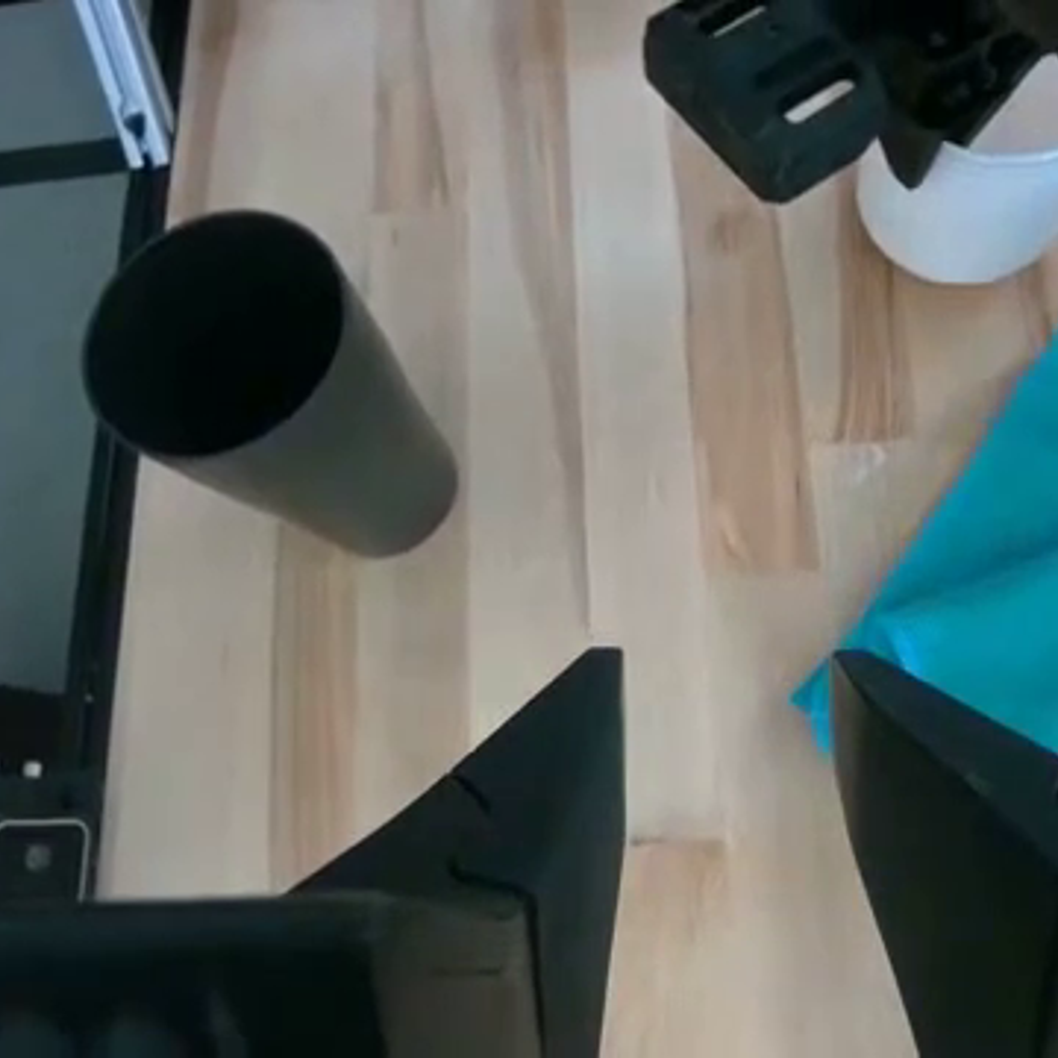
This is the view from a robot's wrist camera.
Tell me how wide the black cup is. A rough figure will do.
Edge to edge, the black cup spans 0.07 m.

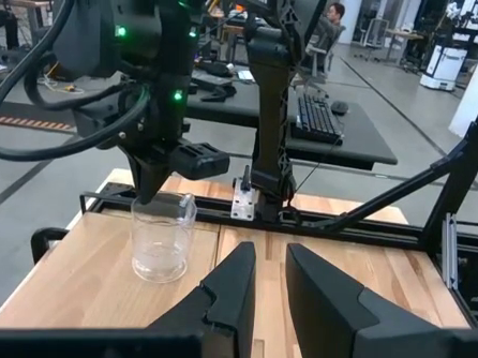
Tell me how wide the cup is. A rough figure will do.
Edge to edge, the cup spans 0.07 m.

